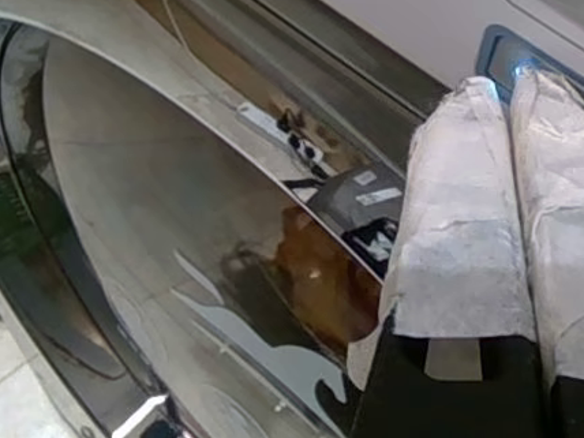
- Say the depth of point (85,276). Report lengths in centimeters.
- 57.8cm
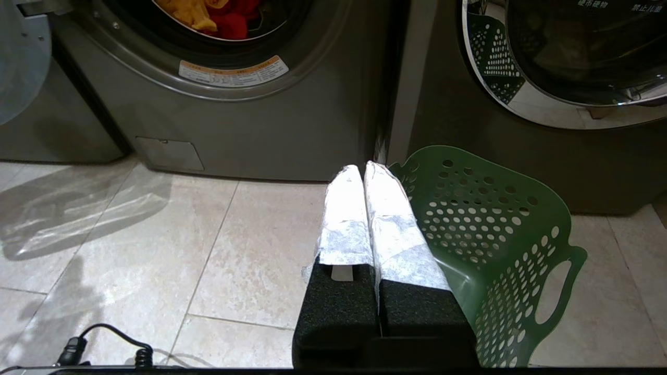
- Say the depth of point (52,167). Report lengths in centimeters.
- 102.2cm
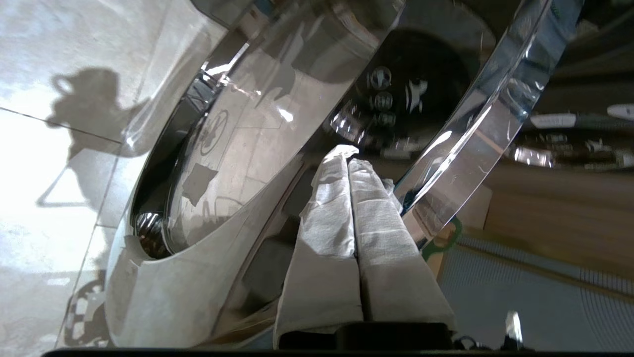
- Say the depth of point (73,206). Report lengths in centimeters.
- 74.9cm
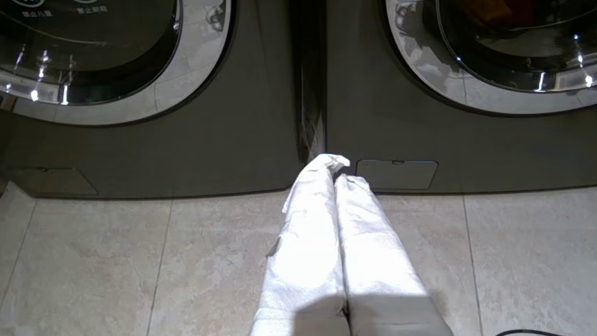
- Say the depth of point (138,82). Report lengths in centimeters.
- 75.9cm
